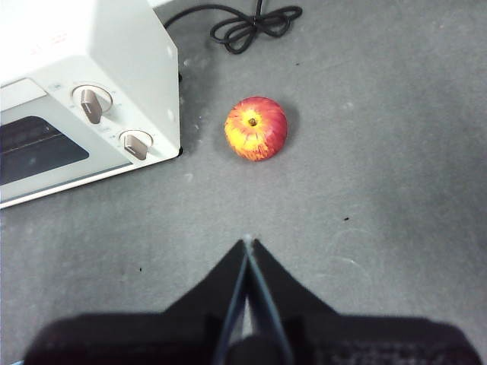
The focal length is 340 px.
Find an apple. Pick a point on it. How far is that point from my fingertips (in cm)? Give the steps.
Where the fingertips would meet: pixel (249, 247), depth ≈ 13.4 cm
Apple: pixel (256, 123), depth ≈ 39.3 cm
Ahead = object depth − fingertip depth = 39.3 − 13.4 = 25.9 cm
Right of the fingertips ≈ 0.7 cm
Down from the fingertips ≈ -9.2 cm
Straight-line distance = √(ahead² + right² + down²) = √(25.9² + 0.7² + (-9.2)²) = 27.5 cm
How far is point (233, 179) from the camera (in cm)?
43.8
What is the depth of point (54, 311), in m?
0.427
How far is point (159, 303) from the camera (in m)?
0.391
